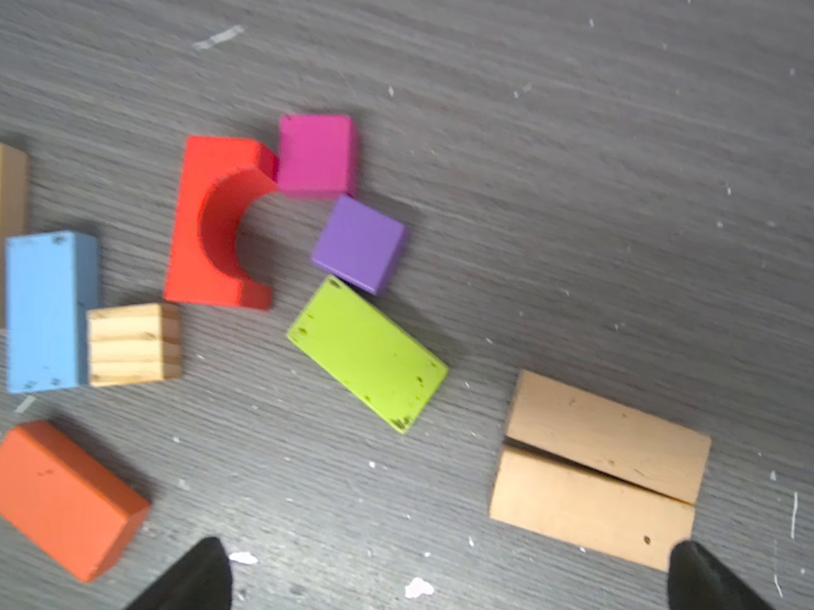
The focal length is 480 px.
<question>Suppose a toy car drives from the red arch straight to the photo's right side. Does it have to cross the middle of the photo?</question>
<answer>yes</answer>
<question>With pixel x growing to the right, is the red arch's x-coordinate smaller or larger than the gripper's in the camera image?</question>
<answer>smaller</answer>
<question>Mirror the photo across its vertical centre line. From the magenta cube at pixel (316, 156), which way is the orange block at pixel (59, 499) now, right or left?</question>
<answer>right</answer>
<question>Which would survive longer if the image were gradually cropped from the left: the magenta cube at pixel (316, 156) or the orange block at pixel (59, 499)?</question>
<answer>the magenta cube</answer>
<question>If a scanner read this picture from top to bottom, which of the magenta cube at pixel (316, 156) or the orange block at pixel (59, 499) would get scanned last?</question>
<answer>the orange block</answer>
